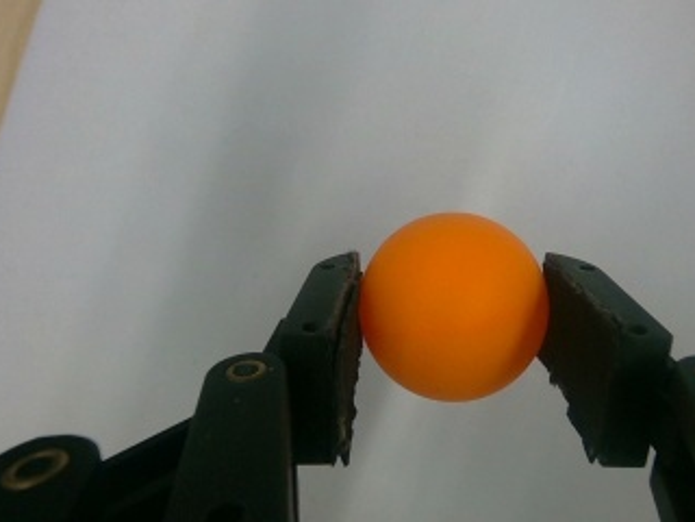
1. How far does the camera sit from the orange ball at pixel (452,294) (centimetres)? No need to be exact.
8 centimetres.
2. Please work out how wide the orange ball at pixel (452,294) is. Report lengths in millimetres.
34 millimetres.
